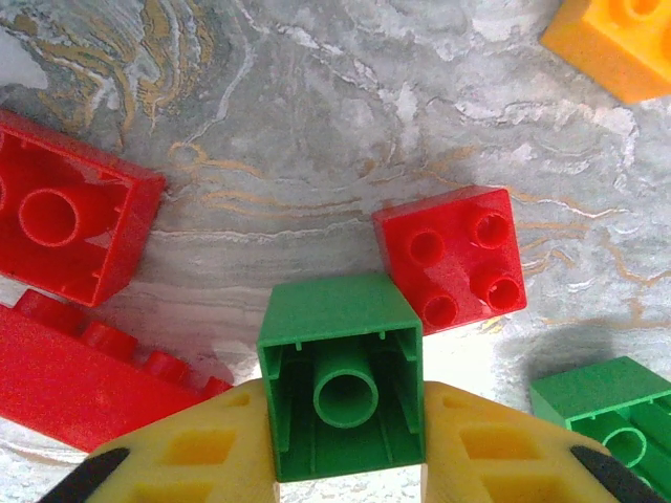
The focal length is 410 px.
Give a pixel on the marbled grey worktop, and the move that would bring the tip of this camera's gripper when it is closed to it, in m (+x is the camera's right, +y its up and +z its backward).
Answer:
[316,126], offset (-0.008, 0.069, -0.018)

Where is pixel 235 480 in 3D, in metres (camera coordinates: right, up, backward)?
(-0.016, -0.035, -0.063)

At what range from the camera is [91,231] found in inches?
3.69

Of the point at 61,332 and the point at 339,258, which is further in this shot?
the point at 339,258

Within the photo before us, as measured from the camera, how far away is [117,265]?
9.8 centimetres

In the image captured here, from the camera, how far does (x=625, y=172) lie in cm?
11.9

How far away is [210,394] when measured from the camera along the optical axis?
0.098 meters

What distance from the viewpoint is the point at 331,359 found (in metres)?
0.089

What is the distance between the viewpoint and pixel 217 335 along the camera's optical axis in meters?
0.121

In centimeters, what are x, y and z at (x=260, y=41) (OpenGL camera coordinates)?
(-2.1, 5.4, -10.5)

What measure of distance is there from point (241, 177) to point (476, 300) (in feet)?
0.229

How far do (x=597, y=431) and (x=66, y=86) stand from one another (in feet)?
0.555

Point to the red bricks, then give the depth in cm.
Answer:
(451, 257), 10.1 cm

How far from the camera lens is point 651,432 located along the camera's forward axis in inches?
4.70

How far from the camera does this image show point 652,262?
125mm

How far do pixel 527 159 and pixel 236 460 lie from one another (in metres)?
0.105

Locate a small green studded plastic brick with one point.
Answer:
(341, 378)

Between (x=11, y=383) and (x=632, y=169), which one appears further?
(x=632, y=169)

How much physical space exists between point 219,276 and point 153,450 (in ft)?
0.188

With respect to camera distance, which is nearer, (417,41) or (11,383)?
(11,383)
